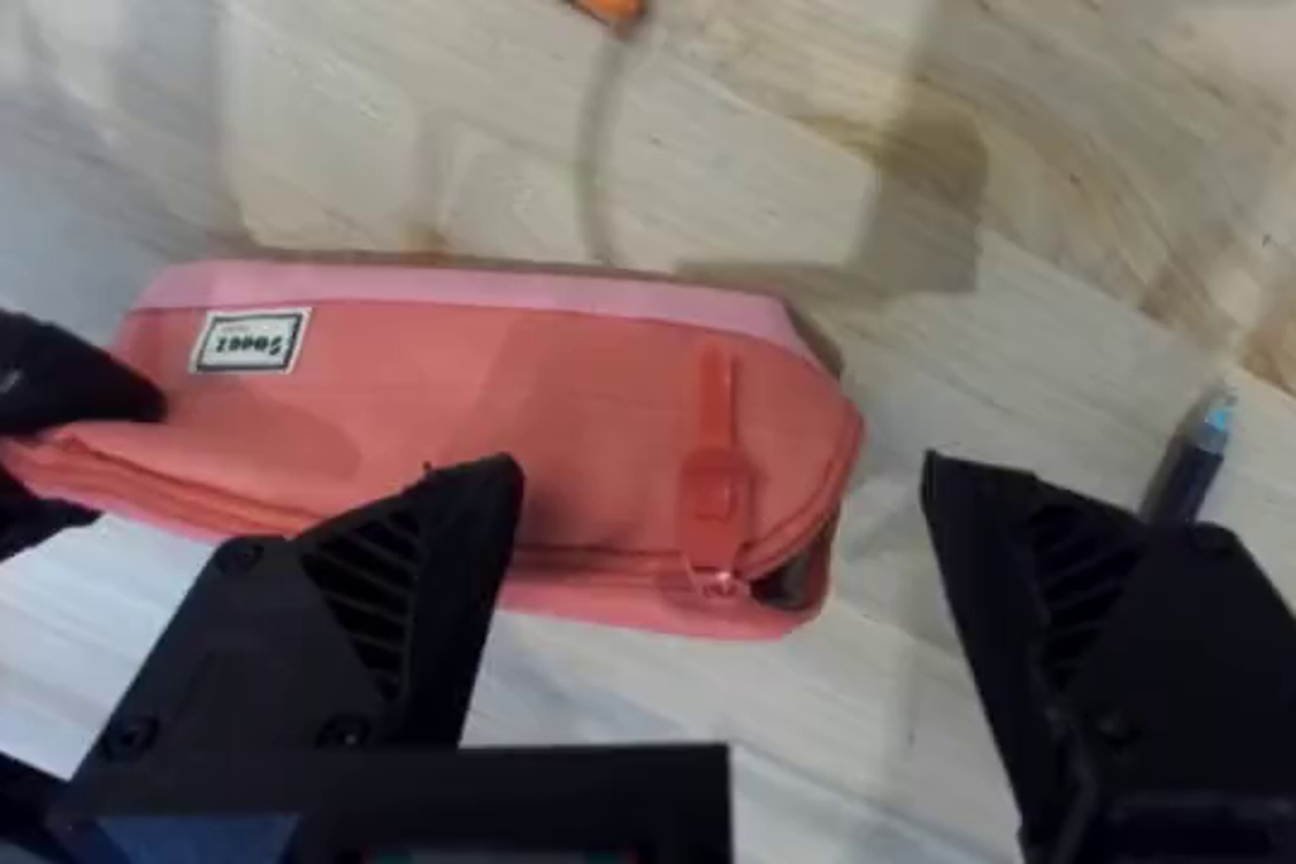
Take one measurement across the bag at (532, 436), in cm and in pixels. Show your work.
Physical size: about 20.1 cm
Endpoints: (149, 378), (842, 484)
Size in the image = sqrt((842 - 149)^2 + (484 - 378)^2) = 701 px
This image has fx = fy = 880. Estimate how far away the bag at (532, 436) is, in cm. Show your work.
Depth = focal length * physical size / size in the image = 880 * 20.1 / 701 = 25.2 cm
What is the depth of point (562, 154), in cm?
25.8
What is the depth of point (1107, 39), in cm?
22.3
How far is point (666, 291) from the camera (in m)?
0.257
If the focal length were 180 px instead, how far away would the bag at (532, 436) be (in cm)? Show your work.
Depth = focal length * physical size / size in the image = 180 * 20.1 / 701 = 5.2 cm
